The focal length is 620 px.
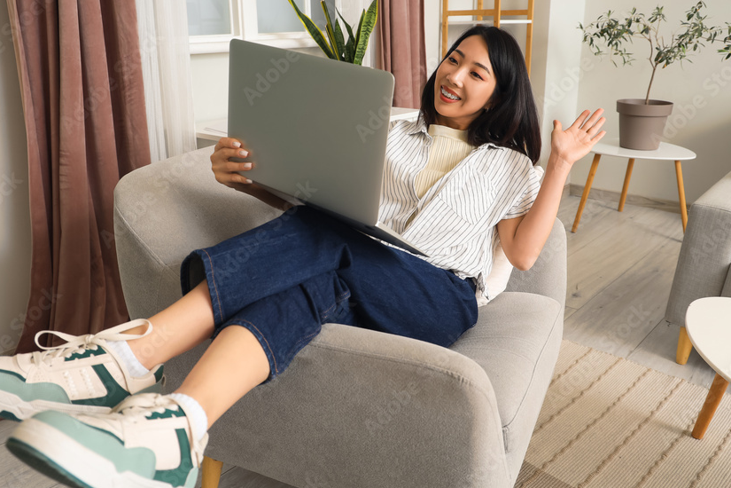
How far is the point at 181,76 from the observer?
6.53 ft

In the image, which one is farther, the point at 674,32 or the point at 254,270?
the point at 674,32

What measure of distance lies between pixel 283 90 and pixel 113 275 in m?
1.14

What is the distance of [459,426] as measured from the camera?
0.95 metres

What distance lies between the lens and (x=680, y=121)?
10.9ft

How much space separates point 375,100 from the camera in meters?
0.92

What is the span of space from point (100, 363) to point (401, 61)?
2.15 meters

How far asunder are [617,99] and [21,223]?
3047 millimetres

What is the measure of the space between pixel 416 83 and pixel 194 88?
3.62 feet

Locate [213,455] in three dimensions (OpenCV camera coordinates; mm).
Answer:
(-300, 414, 1216)

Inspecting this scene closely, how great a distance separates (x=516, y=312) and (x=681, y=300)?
36.0 inches

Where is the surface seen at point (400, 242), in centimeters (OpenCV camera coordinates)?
(6, 0, 110)

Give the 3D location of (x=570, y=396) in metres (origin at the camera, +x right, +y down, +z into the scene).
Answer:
(0.58, 0.43, 1.80)

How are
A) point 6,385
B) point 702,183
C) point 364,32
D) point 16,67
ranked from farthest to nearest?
point 702,183
point 364,32
point 16,67
point 6,385

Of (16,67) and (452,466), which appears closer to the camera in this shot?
(452,466)

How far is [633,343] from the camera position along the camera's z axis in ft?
6.90

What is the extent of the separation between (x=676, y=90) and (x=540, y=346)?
8.60 feet

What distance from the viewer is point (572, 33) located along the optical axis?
11.5 feet

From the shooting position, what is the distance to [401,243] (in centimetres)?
110

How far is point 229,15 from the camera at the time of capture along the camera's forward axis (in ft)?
7.54

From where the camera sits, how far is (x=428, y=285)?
1.21 meters

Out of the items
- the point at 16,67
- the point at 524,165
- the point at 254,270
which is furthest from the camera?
the point at 16,67

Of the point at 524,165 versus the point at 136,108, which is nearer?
the point at 524,165
